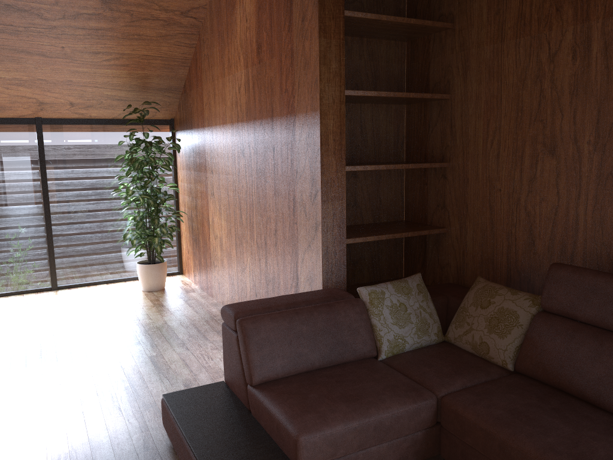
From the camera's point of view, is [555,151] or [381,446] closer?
[381,446]

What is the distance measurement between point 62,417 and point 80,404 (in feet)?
0.44

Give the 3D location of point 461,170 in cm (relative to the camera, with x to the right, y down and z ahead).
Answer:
(82, -35, 295)

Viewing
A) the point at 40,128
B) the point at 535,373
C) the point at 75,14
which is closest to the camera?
the point at 535,373

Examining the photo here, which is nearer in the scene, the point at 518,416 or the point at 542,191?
the point at 518,416

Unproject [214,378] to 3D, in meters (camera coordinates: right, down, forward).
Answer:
(-0.56, 0.81, 2.95)

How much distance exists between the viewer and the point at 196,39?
4267 mm

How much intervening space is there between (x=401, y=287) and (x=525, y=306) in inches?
22.2

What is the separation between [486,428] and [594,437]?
34 cm

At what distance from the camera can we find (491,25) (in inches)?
106

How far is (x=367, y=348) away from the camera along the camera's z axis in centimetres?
240

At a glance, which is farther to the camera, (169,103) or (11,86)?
(169,103)

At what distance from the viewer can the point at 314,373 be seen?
7.36ft

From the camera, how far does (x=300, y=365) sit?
224cm

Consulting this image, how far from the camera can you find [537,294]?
8.45ft

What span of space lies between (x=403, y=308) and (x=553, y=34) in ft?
4.62

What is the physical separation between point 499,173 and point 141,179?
2994mm

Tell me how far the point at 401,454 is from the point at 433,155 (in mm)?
1769

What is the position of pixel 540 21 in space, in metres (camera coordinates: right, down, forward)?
(1.03, -0.97, 2.43)

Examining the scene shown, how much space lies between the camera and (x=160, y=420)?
2.50m

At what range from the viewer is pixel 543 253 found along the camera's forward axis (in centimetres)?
253

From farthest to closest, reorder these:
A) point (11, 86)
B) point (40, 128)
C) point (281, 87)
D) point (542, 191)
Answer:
point (40, 128) > point (11, 86) > point (281, 87) > point (542, 191)

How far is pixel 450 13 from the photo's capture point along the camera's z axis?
293 centimetres
